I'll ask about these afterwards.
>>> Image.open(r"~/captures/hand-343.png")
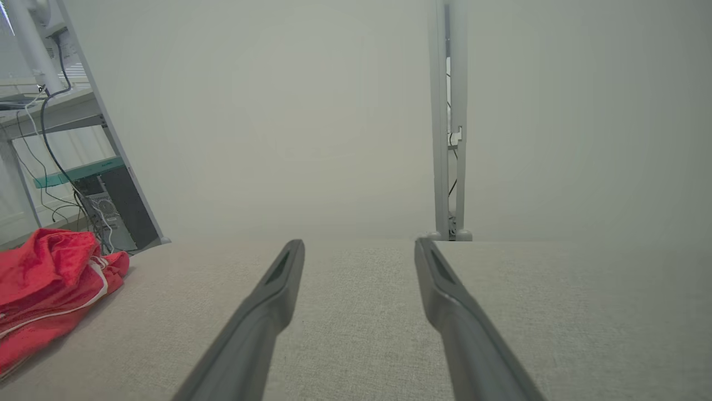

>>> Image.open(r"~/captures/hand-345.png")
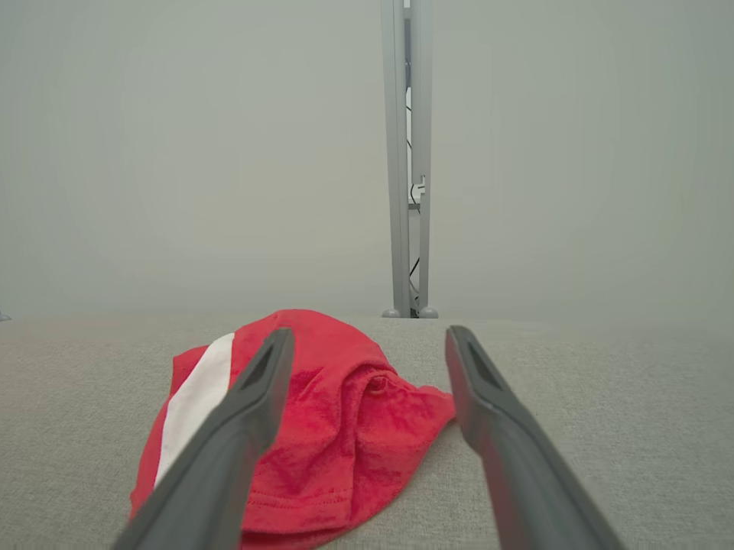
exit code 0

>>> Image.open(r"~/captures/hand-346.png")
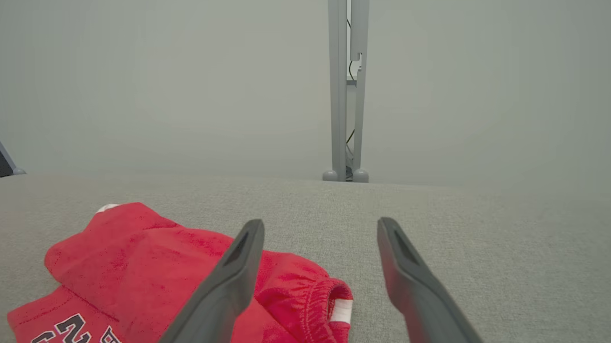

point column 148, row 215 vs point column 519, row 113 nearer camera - Point column 148, row 215.
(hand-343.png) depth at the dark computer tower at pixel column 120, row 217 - 50.1 in.
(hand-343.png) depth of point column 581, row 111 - 20.4 in.
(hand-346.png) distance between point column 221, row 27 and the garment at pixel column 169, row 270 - 21.1 in.
